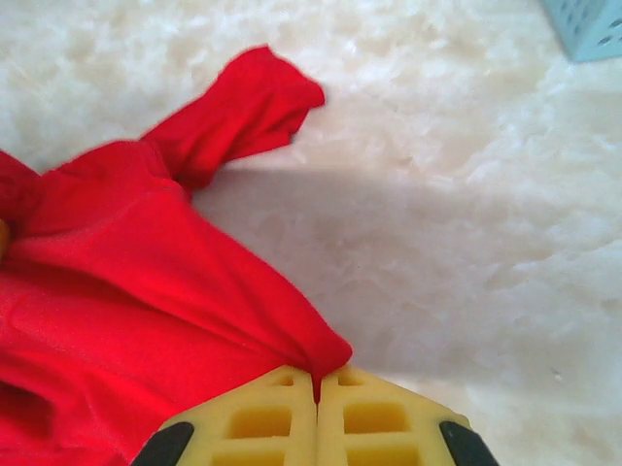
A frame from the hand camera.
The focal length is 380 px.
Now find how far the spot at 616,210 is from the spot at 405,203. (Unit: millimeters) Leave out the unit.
142
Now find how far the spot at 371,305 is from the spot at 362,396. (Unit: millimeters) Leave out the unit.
195
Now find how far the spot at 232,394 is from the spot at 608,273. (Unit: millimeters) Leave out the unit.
271
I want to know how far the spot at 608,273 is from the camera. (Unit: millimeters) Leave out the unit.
246
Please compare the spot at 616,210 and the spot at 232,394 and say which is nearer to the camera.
spot at 232,394
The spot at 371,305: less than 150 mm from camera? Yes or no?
No.
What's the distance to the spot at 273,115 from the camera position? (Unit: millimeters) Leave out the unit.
323
